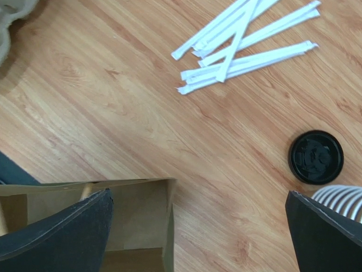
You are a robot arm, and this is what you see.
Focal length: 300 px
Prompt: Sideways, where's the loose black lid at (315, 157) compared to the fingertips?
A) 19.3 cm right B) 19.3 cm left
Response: A

